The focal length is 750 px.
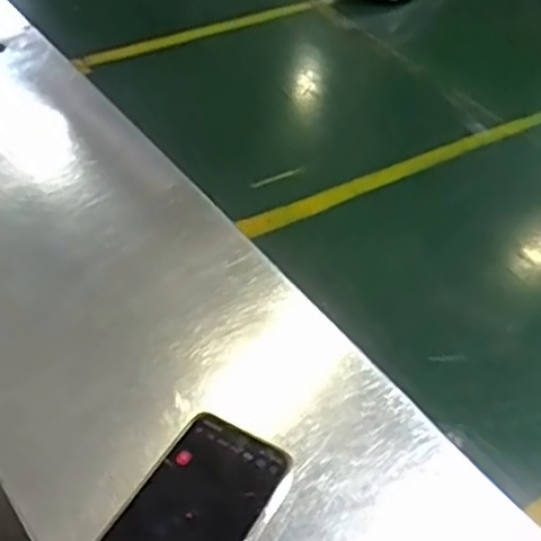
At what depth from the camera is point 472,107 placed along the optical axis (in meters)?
0.812

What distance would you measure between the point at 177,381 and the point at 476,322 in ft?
0.815

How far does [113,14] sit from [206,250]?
56.3 cm

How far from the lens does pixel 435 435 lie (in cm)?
52.0

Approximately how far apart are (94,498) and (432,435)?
0.760 feet

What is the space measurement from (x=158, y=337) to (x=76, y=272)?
0.100 m

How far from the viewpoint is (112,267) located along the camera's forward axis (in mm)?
617

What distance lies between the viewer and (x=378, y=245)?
67.3cm

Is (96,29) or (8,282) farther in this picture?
(96,29)

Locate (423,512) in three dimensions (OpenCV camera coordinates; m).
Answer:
(0.100, 0.158, 0.484)

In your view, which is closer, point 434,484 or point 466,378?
point 434,484

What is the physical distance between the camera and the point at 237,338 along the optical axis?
570mm

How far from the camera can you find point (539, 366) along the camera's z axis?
0.585 m

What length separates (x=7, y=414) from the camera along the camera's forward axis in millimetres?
500

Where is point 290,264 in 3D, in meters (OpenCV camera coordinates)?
(0.017, -0.005, 0.644)

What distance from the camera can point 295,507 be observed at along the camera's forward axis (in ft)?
1.520

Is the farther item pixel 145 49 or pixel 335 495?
pixel 145 49

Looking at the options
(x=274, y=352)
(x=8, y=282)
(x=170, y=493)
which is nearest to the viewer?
(x=170, y=493)

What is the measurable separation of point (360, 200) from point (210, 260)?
0.174m

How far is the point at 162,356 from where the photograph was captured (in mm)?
555

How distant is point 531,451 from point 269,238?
280 millimetres

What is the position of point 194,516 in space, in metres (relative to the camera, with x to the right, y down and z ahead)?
(-0.046, 0.150, 0.449)

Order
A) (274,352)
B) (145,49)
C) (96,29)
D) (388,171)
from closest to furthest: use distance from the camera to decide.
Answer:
(274,352), (388,171), (145,49), (96,29)
